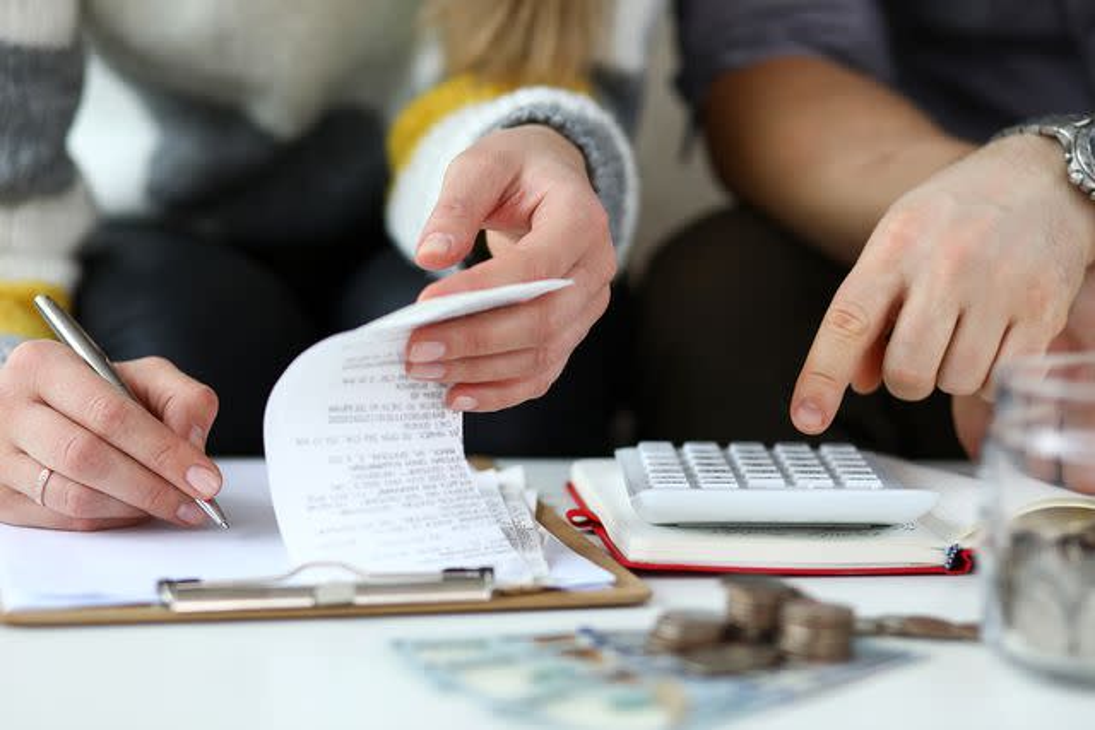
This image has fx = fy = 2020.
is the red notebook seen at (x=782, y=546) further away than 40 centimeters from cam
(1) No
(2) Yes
2

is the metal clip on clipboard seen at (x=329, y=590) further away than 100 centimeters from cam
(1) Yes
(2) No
2

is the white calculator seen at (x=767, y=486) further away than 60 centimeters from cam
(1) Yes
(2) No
1

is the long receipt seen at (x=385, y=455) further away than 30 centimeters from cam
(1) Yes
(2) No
1

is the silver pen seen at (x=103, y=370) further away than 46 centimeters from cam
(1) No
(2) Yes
2

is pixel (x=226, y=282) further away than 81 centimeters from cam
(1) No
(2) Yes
2

